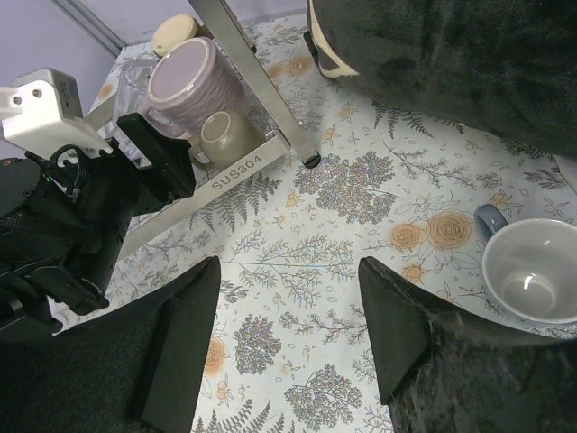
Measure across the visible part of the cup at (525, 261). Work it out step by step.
True size ≈ 6.6 cm
Edges: (525, 220), (525, 321)
Size in pixels = 321 − 220 = 101 px
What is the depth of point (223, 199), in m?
0.48
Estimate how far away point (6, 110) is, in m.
0.26
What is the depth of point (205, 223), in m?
0.48
